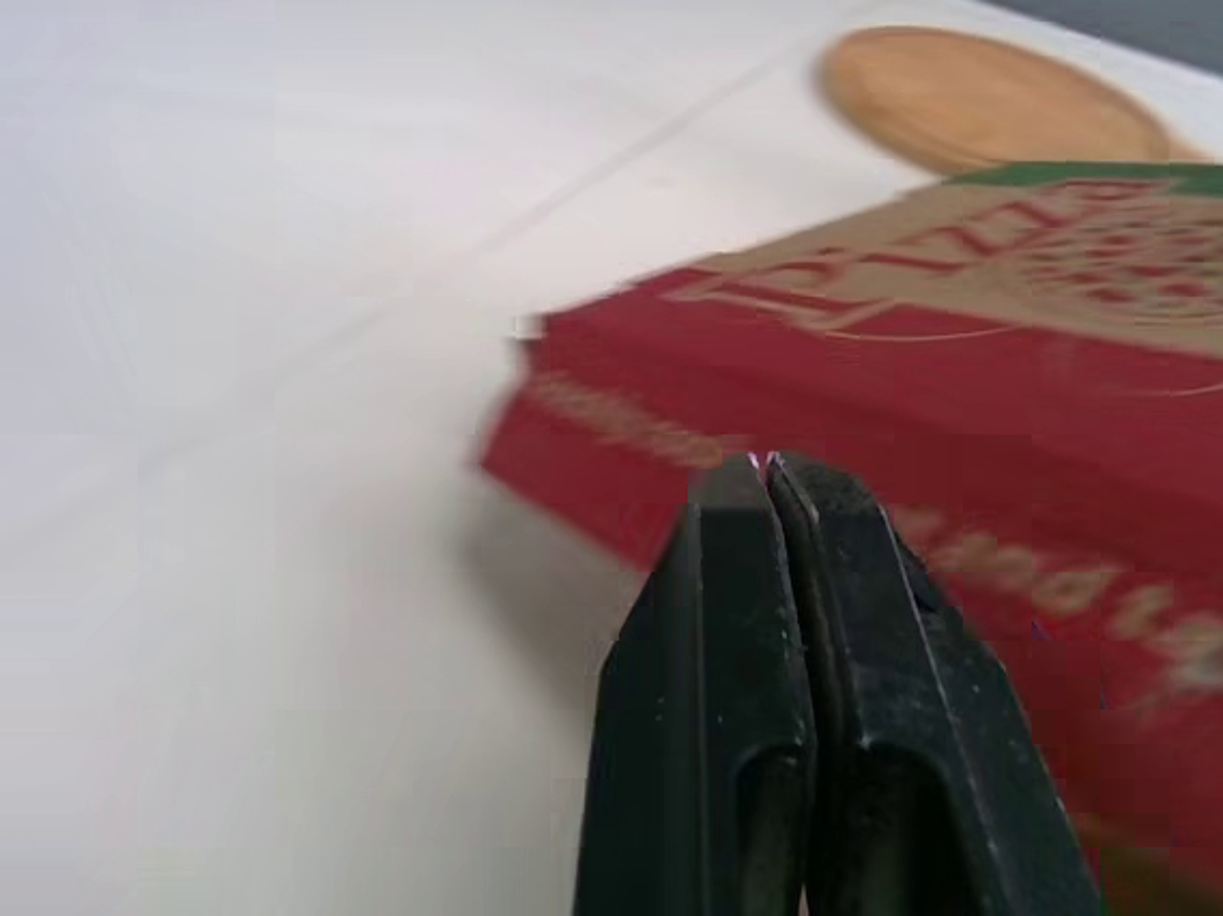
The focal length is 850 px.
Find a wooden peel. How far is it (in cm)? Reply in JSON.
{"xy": [953, 99], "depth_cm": 46.3}
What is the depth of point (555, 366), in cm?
19.1
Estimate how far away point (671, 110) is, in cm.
42.0
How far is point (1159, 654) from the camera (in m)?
0.09
